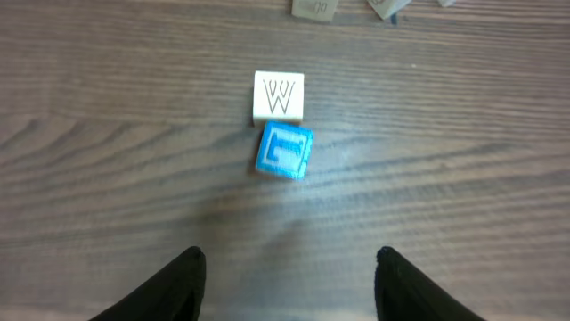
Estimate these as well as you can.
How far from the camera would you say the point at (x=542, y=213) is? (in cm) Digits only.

21.0

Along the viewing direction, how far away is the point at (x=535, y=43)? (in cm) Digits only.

22.2

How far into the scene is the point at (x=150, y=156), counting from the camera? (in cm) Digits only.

19.8

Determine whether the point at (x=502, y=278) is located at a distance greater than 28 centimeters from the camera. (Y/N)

N

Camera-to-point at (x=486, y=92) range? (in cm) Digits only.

21.6

